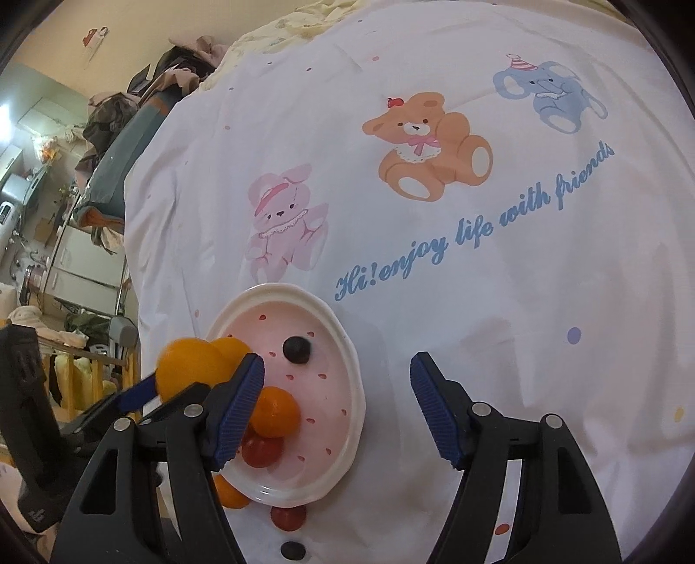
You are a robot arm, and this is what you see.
Q: Check: pixel (x=377, y=384) nearer than 0.09 m to camera? Write 1 for yes and 0 for no.
A: 0
Q: I'd like the distance from the camera to pixel (x=408, y=170). Report lengths in meters.
A: 0.208
Q: What distance is pixel (x=227, y=283) from the camera at in meters?
A: 0.284
Q: between pixel (x=229, y=354) and pixel (x=399, y=315) which is further from camera
A: pixel (x=229, y=354)
Q: Is pixel (x=190, y=219) nearer the camera than pixel (x=201, y=419) is? Write 1 for yes and 0 for no.
A: 0
Q: how far is pixel (x=229, y=354) from pixel (x=377, y=384) in real life
Report lengths in meters.
A: 0.126
